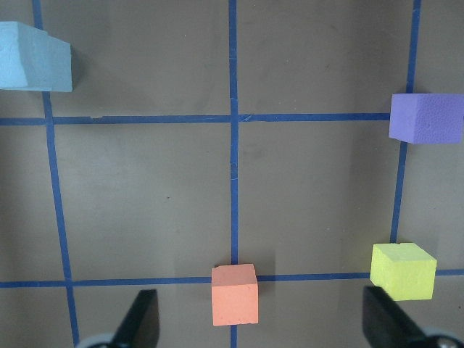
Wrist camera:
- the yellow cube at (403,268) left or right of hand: right
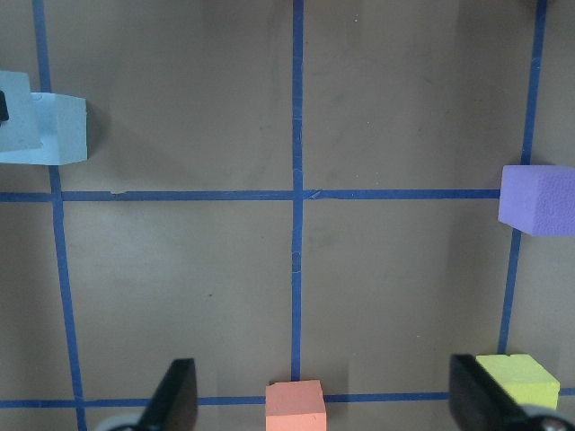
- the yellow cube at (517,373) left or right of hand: right
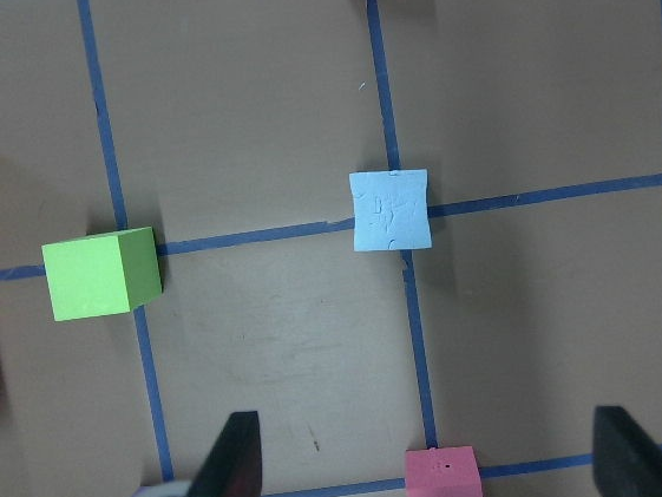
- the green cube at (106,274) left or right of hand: left
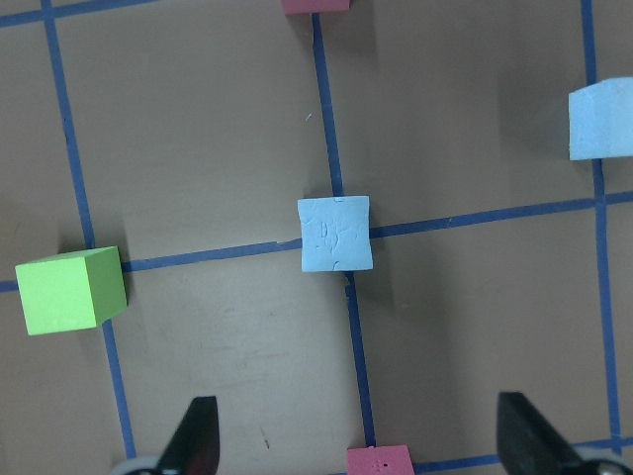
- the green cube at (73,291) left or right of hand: left
